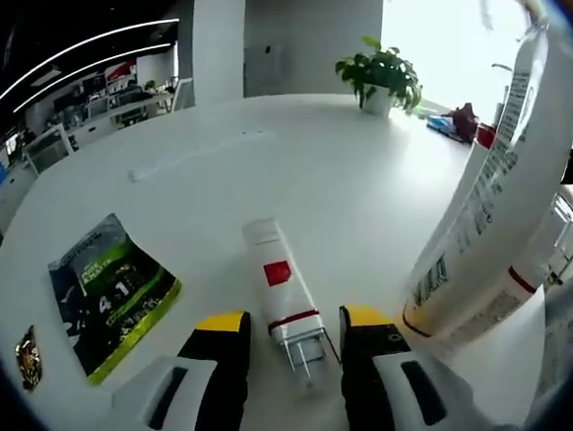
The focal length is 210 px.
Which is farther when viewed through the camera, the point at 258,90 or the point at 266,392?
the point at 258,90

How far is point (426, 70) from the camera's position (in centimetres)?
138.8

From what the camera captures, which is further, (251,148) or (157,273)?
(251,148)

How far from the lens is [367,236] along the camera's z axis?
0.607 feet

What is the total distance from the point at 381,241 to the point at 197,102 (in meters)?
2.68

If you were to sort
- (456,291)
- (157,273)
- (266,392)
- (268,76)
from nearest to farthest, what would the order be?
(456,291)
(266,392)
(157,273)
(268,76)

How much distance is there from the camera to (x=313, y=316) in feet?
0.33

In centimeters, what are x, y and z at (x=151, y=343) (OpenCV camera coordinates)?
(-8.9, 8.5, 9.6)

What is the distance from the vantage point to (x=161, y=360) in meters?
0.05

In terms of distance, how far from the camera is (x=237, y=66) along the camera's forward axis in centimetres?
219.2

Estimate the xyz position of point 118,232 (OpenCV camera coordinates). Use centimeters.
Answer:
(-17.6, 1.8, 16.6)

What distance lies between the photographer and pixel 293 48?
7.146 ft

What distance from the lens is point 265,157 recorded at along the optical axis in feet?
1.03

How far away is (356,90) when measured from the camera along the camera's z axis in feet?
2.33

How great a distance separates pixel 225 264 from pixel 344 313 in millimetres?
98

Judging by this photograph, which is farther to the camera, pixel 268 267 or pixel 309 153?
pixel 309 153

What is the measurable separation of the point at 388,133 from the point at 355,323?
0.56 metres

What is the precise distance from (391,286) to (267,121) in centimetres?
48.1

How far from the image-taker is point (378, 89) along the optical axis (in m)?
0.65

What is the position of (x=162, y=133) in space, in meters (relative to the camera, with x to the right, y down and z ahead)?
(-0.328, -0.215, 0.452)

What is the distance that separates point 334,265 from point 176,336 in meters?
0.13

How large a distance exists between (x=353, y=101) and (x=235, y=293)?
123.9 cm

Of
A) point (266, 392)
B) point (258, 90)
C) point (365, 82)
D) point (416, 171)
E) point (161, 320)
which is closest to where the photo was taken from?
point (266, 392)
